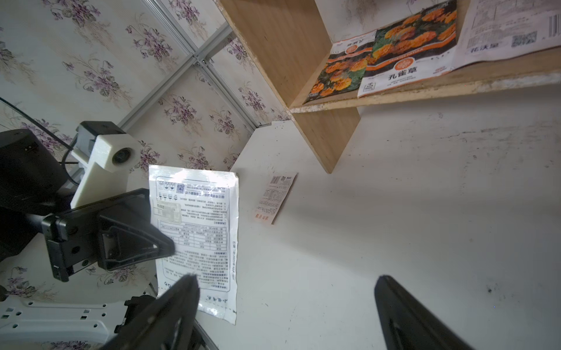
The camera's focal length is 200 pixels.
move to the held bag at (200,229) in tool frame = 9 centimeters left, 5 centimeters down and 9 centimeters forward
